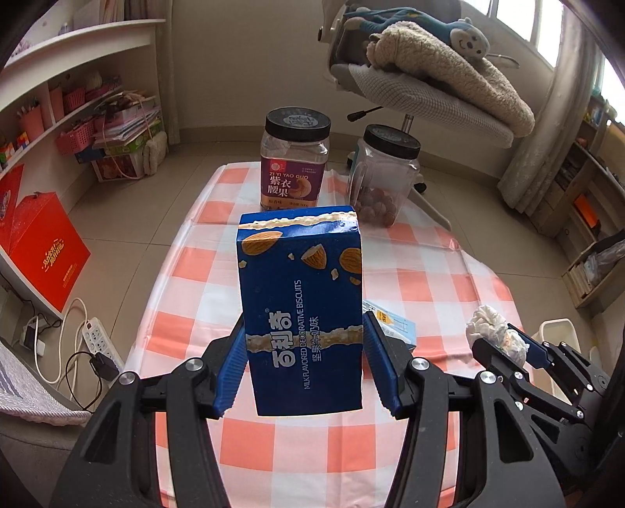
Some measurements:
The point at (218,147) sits one hundred eleven centimetres from the camera.
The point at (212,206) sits forty-one centimetres from the camera.
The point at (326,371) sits ten centimetres from the camera.
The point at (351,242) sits ten centimetres from the camera.
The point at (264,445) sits nineteen centimetres from the camera.
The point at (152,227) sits seventy-two centimetres from the camera.
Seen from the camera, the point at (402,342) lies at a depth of nine centimetres.
